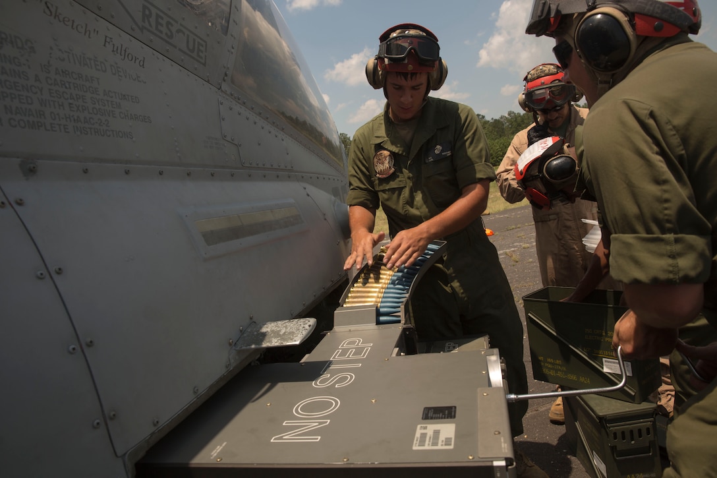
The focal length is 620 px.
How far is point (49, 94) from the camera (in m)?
1.14
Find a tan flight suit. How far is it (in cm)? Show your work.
Position in the image: (553, 220)
Endpoints: (528, 127), (573, 286)
Size in the image = √((573 - 528)² + (286 - 127)²) = 165 px
Real size ≈ 66.6 cm
Distance from the camera = focal length × real size / size in the image = 620 × 66.6 / 165 = 250.3 cm
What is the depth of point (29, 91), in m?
1.11
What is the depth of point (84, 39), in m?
1.22
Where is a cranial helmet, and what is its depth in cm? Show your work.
Position in the image: (407, 55)
Endpoints: (368, 60), (439, 54)
Size in the image = √((439 - 368)² + (60 - 54)²) = 71 px
Real size ≈ 19.7 cm
Distance from the camera = focal length × real size / size in the image = 620 × 19.7 / 71 = 172.0 cm
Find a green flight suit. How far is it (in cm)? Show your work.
Position in the image: (467, 249)
Endpoints: (387, 108), (522, 430)
Size in the image = √((522 - 387)² + (430 - 108)²) = 349 px
Real size ≈ 104.4 cm
Distance from the camera = focal length × real size / size in the image = 620 × 104.4 / 349 = 185.5 cm
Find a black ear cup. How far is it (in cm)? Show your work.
Position in the image: (605, 40)
Endpoints: (600, 8), (611, 72)
Size in the image = √((611 - 600)² + (72 - 8)²) = 65 px
Real size ≈ 11.6 cm
Distance from the camera = focal length × real size / size in the image = 620 × 11.6 / 65 = 110.6 cm
